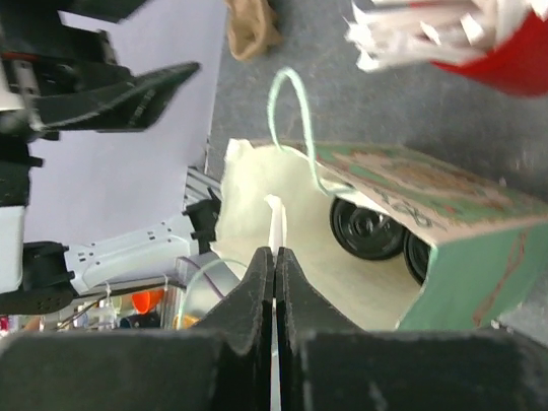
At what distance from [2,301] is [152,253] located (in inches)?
7.97

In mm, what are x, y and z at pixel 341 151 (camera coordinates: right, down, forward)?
(65, -51, 378)

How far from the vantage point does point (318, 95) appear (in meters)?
0.64

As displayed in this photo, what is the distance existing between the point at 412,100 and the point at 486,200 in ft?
0.72

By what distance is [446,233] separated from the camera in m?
0.23

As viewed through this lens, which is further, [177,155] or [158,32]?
[177,155]

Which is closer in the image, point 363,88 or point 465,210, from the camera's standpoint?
point 465,210

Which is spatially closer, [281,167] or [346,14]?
[281,167]

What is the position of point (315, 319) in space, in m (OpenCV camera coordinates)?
(0.009, 0.023, 0.082)

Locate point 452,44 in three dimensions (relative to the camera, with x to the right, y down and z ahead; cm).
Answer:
(13.3, -12.1, 29.0)

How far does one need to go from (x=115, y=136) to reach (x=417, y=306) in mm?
789

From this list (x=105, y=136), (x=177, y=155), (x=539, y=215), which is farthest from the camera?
(x=177, y=155)

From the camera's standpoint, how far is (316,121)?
0.65 meters

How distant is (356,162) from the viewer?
34.6 cm

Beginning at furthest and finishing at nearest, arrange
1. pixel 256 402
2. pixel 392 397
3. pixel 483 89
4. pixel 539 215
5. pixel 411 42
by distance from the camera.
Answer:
pixel 483 89, pixel 539 215, pixel 411 42, pixel 256 402, pixel 392 397

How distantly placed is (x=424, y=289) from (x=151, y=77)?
0.794ft

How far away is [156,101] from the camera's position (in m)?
0.33

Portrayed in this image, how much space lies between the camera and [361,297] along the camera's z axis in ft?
1.18

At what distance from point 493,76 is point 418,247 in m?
0.16

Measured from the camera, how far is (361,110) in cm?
57.5

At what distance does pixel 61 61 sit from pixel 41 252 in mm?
372

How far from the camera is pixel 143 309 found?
107.4 cm

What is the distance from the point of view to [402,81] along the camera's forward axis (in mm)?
521
